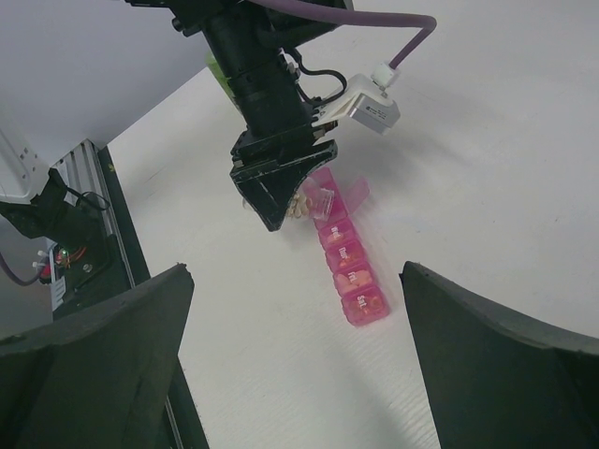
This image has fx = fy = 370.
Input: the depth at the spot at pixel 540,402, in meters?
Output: That's 0.065 meters.
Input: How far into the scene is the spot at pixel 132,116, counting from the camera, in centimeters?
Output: That's 83.3 centimeters.
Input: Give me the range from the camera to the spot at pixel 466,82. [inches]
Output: Roughly 18.2 inches from the viewpoint.
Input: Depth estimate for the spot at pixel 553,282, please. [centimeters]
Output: Roughly 30.8 centimeters from the viewpoint.
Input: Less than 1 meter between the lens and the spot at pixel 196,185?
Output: yes
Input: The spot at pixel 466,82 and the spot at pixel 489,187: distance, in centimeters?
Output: Just about 16.9 centimeters.
